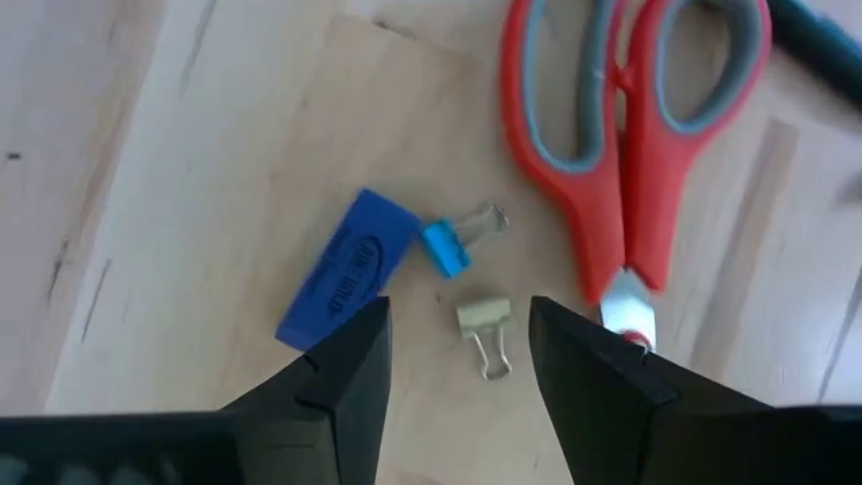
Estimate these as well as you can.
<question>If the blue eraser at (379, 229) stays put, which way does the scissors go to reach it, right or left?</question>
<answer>left</answer>
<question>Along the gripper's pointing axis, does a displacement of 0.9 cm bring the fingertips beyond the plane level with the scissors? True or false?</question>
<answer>False</answer>
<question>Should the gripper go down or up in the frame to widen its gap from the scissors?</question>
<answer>down</answer>
